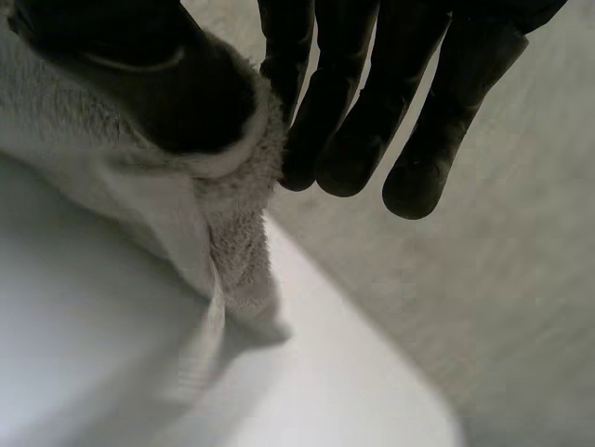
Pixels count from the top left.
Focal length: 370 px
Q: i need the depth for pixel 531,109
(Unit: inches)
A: roughly 21.5in
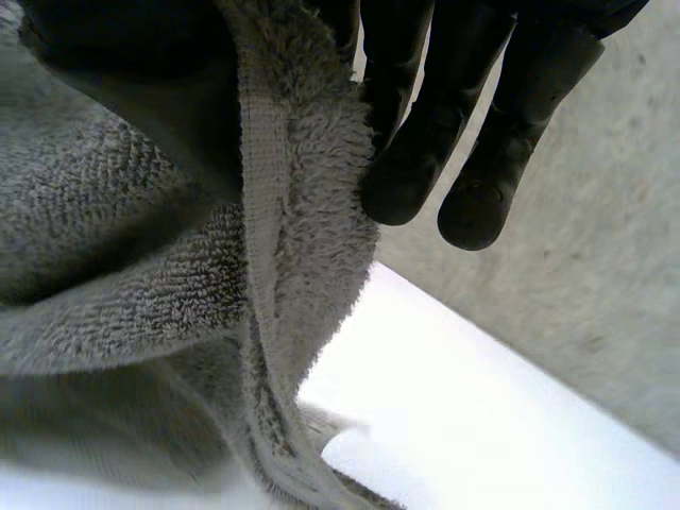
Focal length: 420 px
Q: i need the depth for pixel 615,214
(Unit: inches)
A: roughly 21.7in
